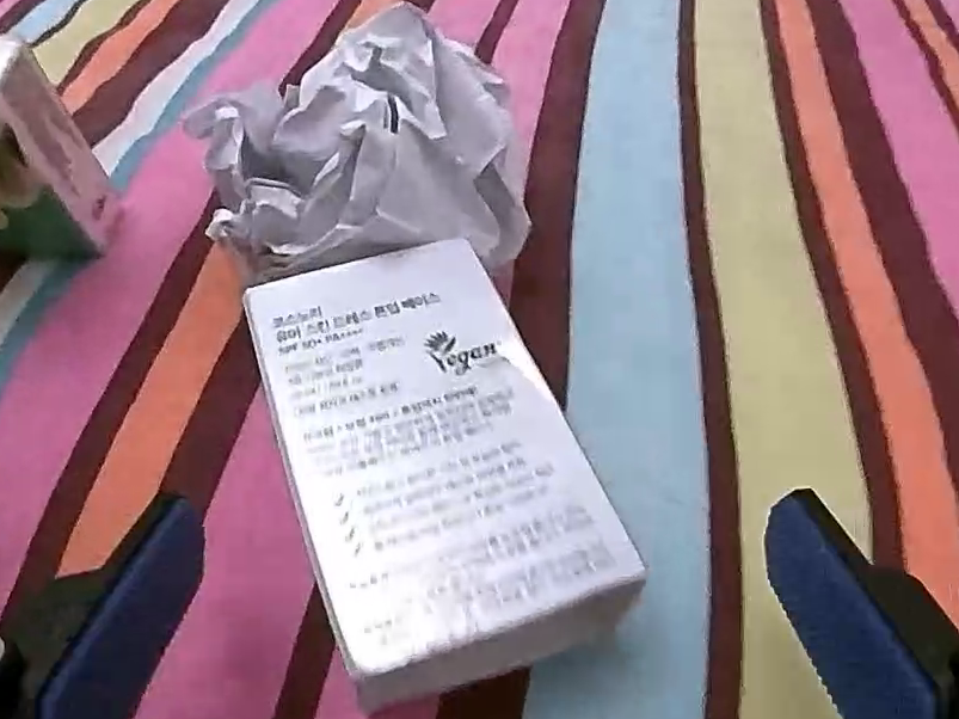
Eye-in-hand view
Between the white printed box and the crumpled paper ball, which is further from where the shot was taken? the crumpled paper ball
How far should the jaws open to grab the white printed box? 0.046m
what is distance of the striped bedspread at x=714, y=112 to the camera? 0.243m
